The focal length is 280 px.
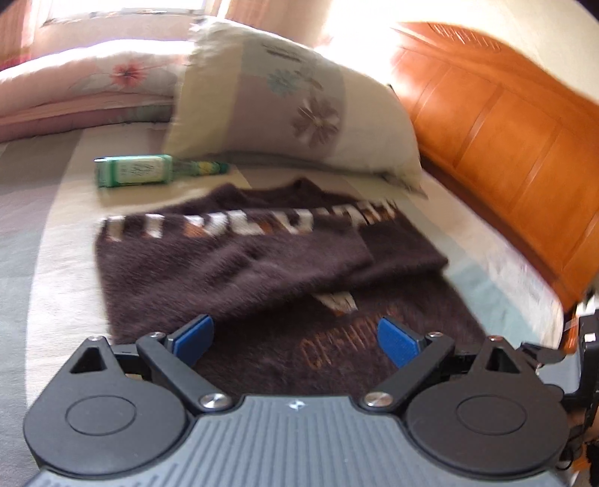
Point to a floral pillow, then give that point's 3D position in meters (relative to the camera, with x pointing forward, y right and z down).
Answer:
(292, 108), at (0.511, -0.008, -0.290)

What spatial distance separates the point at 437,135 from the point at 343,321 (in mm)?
935

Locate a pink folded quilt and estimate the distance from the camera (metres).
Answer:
(86, 86), 0.420 metres

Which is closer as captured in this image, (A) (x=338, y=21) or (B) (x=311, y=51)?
(B) (x=311, y=51)

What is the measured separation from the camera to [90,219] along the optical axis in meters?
0.321

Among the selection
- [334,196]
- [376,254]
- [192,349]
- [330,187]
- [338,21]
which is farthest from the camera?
[338,21]

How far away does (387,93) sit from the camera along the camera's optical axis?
0.650m

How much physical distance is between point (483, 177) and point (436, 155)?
21.3cm

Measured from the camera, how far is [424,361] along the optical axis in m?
0.080

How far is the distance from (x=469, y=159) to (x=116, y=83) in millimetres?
1097

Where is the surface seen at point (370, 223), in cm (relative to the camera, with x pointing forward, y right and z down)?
(46.2, 12.7, -4.8)

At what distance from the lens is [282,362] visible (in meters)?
0.254

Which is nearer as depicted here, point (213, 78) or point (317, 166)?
point (213, 78)

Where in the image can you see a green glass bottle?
(134, 174)

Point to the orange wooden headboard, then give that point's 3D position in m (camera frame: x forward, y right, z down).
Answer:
(505,150), at (0.694, 0.707, -0.343)

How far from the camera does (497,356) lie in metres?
0.078

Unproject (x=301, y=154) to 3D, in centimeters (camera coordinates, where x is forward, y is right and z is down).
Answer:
(57.6, 1.2, -21.2)

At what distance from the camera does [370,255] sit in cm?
38.4

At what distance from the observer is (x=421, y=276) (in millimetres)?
409

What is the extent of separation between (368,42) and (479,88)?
0.719 meters

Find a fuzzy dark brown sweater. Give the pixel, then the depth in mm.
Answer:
(239, 262), 315 mm

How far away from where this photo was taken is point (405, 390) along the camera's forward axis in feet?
0.215
